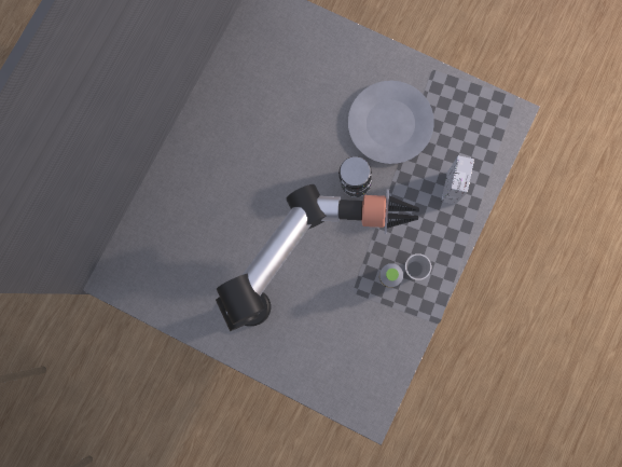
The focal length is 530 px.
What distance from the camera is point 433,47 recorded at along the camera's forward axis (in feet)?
6.86

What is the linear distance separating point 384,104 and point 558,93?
0.99 metres

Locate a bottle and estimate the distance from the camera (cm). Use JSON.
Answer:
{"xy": [390, 275], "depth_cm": 125.5}

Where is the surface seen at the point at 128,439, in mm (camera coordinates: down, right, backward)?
(767, -674, -2029)

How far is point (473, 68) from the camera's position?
2.06 m

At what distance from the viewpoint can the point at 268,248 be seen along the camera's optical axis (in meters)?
1.12

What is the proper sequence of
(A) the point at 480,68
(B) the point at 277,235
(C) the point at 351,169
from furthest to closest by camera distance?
(A) the point at 480,68
(C) the point at 351,169
(B) the point at 277,235

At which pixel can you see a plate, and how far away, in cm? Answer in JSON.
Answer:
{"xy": [390, 122], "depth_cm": 143.8}

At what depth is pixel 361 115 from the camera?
1.44 m

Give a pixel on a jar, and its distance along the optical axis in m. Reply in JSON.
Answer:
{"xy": [355, 176], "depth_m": 1.299}

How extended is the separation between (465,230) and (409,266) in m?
0.18

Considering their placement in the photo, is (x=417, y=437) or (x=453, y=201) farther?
(x=417, y=437)

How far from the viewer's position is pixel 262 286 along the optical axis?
1.09 metres

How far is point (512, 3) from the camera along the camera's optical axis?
2.08 metres

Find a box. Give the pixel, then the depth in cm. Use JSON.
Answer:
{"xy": [457, 180], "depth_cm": 123.4}

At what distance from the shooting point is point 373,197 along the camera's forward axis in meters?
1.15

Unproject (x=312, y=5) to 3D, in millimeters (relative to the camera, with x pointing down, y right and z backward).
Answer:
(-650, 5, -1508)

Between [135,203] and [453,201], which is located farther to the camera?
[135,203]

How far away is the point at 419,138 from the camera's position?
1416 millimetres

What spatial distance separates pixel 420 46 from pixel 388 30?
148 millimetres

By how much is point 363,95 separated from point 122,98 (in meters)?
0.61
